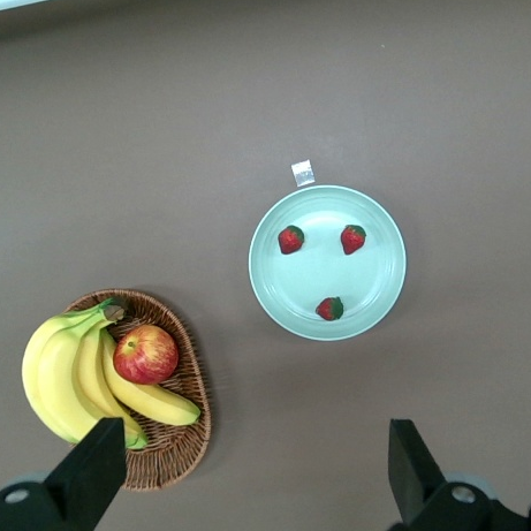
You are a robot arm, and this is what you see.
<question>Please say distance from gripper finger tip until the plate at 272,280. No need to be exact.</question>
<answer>Roughly 42 centimeters.</answer>
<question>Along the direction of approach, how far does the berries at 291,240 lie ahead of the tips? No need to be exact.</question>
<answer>Roughly 41 centimeters.</answer>
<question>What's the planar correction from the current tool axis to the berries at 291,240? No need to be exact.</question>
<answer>Right: 2 centimeters / up: 5 centimeters.</answer>
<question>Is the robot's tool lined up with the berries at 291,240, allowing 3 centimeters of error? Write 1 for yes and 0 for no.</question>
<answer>0</answer>
